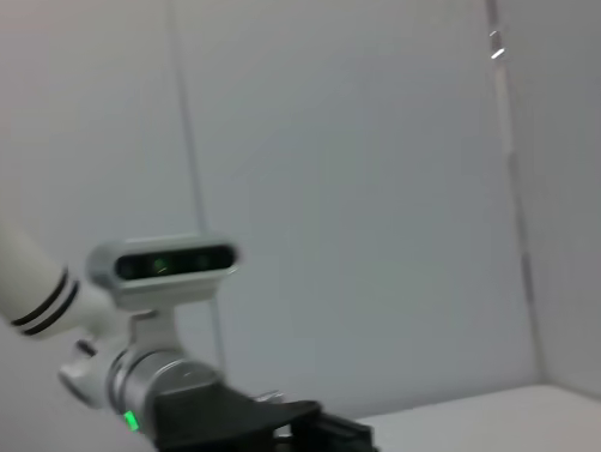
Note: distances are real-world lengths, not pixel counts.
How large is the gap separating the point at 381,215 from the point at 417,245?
0.207ft

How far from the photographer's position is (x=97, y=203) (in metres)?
0.85

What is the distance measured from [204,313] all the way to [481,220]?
1.250 ft

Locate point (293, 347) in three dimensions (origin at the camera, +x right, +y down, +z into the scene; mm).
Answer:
(-8, 153, 910)

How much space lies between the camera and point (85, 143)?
0.84m

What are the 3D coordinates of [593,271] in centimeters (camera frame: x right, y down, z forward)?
(33.9, 5.3, 85.3)

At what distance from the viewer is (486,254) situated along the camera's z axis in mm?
962

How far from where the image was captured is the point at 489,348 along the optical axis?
97.1cm

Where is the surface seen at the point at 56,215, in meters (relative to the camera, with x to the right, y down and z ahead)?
(-0.281, -0.012, 0.836)

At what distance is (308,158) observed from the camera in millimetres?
902

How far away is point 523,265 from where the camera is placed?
38.24 inches

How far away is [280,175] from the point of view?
89.5cm

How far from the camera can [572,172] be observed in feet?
2.80

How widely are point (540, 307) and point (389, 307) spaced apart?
19.8 centimetres

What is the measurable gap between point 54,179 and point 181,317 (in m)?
0.22

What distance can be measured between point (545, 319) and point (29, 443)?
0.65 m

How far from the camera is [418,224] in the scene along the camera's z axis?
0.94 meters

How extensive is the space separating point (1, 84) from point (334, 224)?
1.378ft
